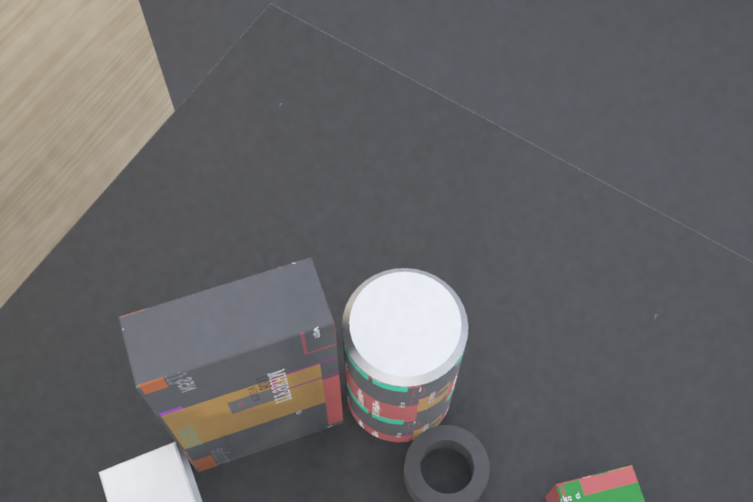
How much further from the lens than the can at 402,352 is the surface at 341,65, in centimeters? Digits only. 22.5
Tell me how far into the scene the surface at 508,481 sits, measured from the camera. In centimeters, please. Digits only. 58.3
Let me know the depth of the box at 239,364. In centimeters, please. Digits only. 44.6
